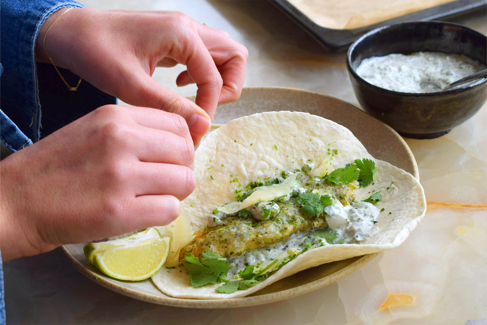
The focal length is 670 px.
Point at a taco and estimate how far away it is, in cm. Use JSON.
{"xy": [284, 204], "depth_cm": 45.5}
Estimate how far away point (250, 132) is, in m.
0.503
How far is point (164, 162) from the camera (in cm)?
38.0
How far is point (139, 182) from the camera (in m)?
0.368
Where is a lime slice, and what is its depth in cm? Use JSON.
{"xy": [133, 259], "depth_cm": 42.0}
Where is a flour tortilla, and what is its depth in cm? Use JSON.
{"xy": [290, 154], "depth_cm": 49.8}
